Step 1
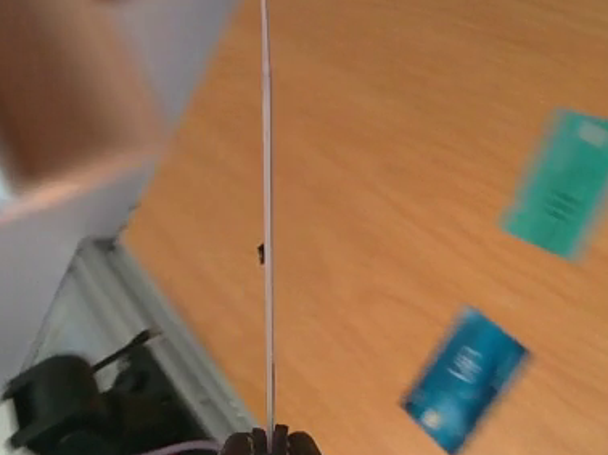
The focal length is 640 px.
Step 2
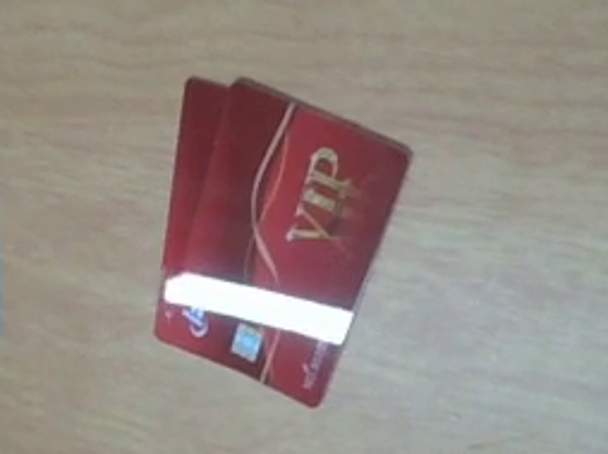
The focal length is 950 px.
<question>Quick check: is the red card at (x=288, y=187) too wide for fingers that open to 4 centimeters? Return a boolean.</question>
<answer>True</answer>
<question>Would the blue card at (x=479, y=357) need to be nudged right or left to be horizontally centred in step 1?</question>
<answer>Left.</answer>
